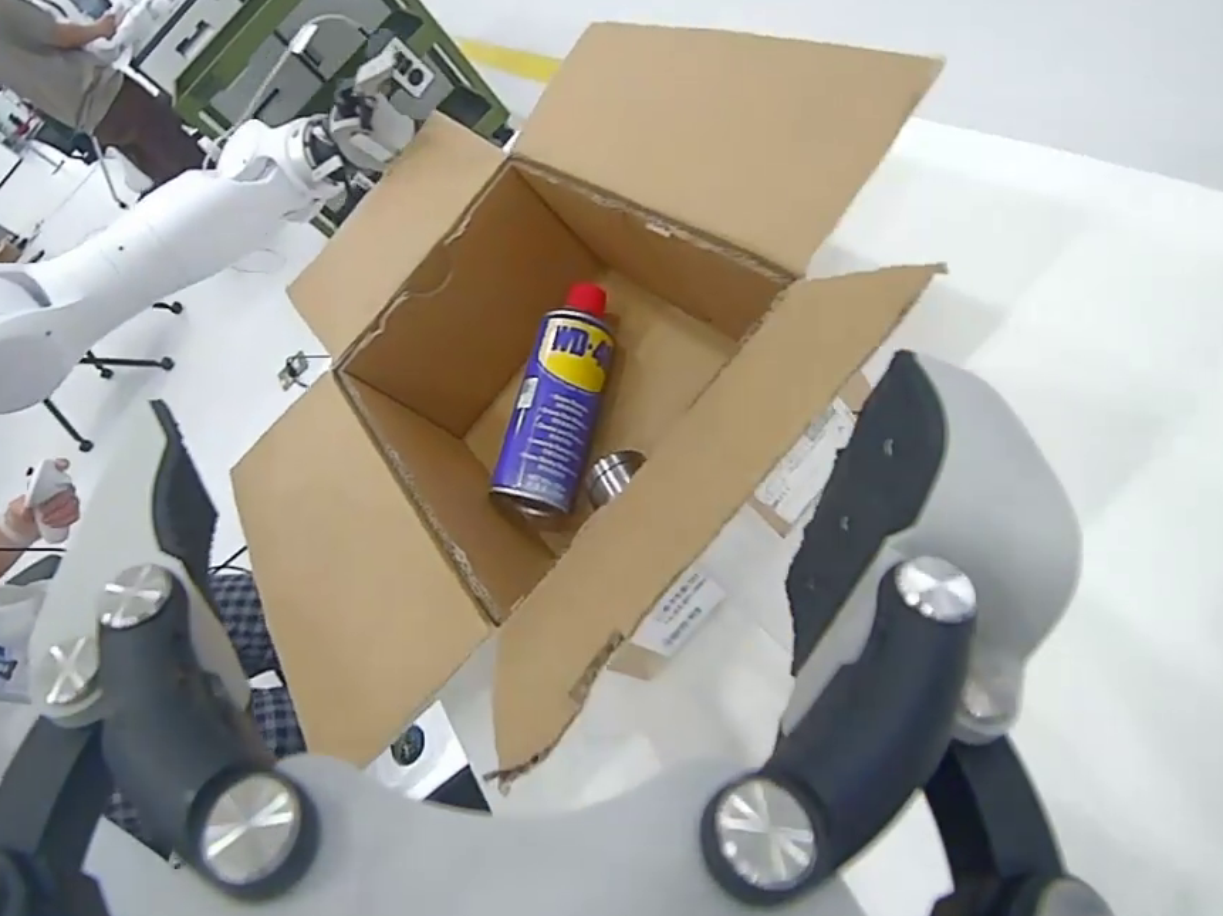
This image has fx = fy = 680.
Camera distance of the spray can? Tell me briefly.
I'd estimate 52.8cm.
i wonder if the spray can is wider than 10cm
Nope.
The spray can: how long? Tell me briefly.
19.8cm or so.
